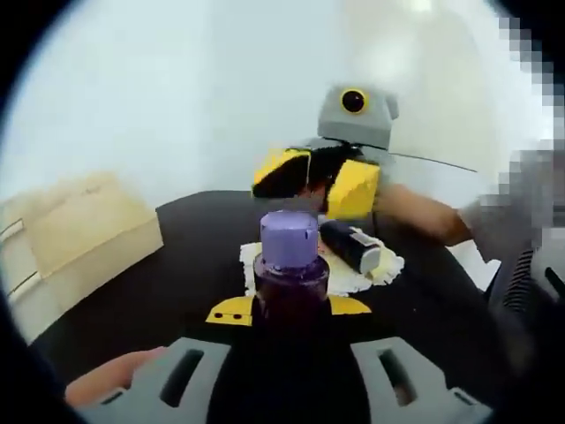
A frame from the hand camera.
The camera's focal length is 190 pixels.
the spot at (146, 291) depth value	15 cm
the spot at (134, 259) depth value	19 cm
the spot at (335, 104) depth value	15 cm
the spot at (240, 197) depth value	54 cm
the spot at (422, 223) depth value	26 cm
the spot at (334, 267) depth value	20 cm
estimated depth of the spot at (353, 254)	18 cm
est. distance the spot at (146, 291) to the spot at (334, 267)	22 cm
